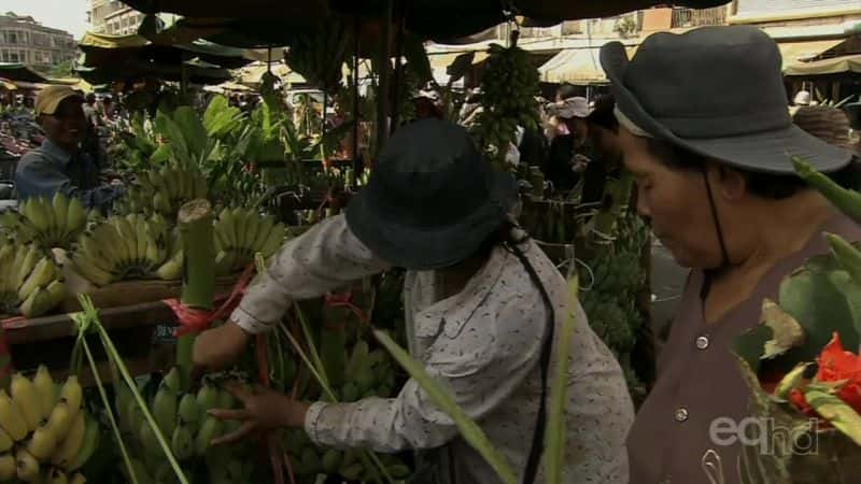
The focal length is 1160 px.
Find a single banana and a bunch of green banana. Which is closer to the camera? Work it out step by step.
Single banana: pixel (26, 400), depth ≈ 182.3 cm
Bunch of green banana: pixel (506, 99), depth ≈ 486.1 cm
Comparison: 182.3 < 486.1
Answer: single banana
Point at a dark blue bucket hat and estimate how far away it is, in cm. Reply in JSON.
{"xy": [429, 197], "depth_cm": 191.3}
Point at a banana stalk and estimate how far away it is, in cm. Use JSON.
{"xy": [196, 272], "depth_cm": 188.8}
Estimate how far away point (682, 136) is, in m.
1.651
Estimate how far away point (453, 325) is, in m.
1.939
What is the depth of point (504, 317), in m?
1.918
